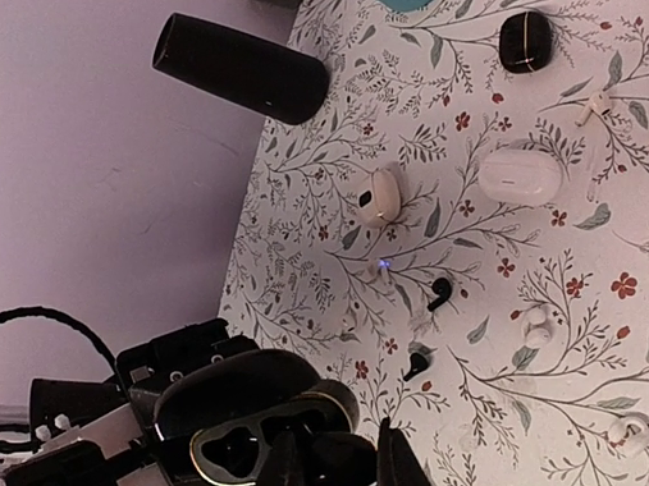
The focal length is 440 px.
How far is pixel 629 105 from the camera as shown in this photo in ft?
0.773

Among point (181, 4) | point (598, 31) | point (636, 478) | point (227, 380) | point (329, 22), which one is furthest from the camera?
point (181, 4)

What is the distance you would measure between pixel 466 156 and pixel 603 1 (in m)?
0.176

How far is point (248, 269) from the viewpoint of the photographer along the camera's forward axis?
634mm

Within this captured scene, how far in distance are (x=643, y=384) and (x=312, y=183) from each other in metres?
0.418

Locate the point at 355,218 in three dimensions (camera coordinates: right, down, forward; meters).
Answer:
(0.032, -0.026, 0.456)

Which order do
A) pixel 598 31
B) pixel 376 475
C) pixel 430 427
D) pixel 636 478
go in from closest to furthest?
pixel 376 475
pixel 636 478
pixel 598 31
pixel 430 427

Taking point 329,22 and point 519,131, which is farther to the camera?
point 329,22

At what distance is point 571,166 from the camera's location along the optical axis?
10.63 inches

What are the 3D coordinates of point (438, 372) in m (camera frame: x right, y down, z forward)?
(0.092, 0.106, 0.338)

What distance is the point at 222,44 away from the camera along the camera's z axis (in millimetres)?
456

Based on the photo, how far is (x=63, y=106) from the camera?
562 mm

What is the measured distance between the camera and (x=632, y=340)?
218 mm

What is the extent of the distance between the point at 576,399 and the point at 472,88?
0.265 m

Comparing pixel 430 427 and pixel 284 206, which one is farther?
pixel 284 206

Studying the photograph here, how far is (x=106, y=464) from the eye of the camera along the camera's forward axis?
15.5 centimetres

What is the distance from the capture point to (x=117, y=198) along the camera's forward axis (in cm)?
64.1

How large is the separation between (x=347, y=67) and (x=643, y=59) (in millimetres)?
358

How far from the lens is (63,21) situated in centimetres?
52.5

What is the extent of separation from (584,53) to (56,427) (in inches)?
15.99

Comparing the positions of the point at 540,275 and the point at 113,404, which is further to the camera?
the point at 540,275

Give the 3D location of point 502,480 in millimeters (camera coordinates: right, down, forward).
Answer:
(129, 175, 270)
